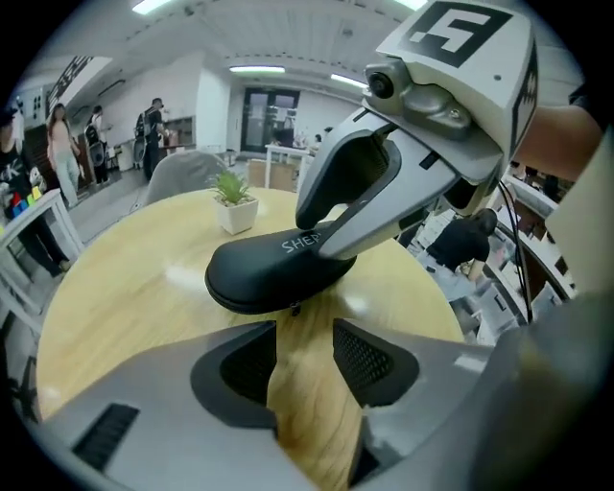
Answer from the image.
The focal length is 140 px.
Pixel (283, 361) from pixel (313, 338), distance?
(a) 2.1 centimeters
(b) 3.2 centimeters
b

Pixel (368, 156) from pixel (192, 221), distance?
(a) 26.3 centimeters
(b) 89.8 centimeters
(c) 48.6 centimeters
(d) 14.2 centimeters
a

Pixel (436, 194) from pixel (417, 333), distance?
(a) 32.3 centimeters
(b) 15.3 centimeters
b

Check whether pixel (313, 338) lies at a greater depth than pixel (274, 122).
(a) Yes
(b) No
b

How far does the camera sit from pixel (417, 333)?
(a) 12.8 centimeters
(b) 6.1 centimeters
a

